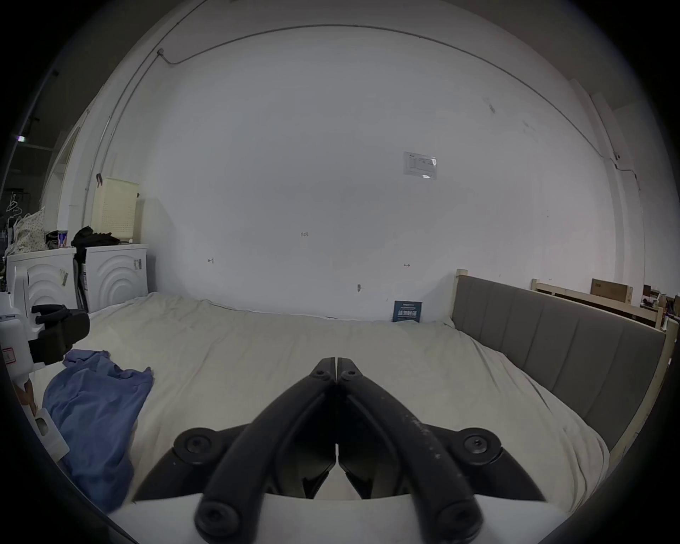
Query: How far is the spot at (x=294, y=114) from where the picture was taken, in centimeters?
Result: ~105.7 centimetres.
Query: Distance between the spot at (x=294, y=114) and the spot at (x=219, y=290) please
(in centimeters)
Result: ~128.8 centimetres.
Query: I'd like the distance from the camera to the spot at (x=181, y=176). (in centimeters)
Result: ~110.9 centimetres.
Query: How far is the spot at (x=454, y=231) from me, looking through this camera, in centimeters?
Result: ~112.9 centimetres.
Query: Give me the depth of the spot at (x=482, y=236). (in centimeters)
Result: ~112.7 centimetres.
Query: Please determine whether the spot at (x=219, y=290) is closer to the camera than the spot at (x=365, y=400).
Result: Nope.
